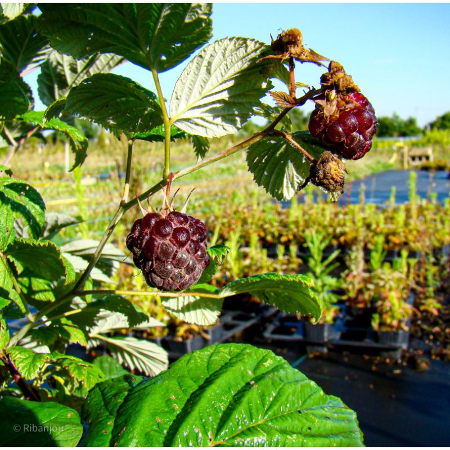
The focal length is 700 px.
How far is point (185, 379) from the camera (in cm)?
18.2
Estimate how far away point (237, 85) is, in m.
0.178
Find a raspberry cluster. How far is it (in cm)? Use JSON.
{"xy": [343, 116], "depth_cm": 15.9}
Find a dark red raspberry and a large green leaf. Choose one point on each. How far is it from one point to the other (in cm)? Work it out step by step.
Dark red raspberry: at (169, 249), depth: about 16.9 cm
Large green leaf: at (232, 404), depth: about 17.4 cm
Gap across the image: about 4.2 cm
Depth gap = 17.4 - 16.9 = 0.5 cm
Straight-line distance = sqrt(gap across the image^2 + depth gap^2) = sqrt(4.2^2 + 0.5^2) = 4.2 cm
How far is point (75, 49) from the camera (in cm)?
16.3
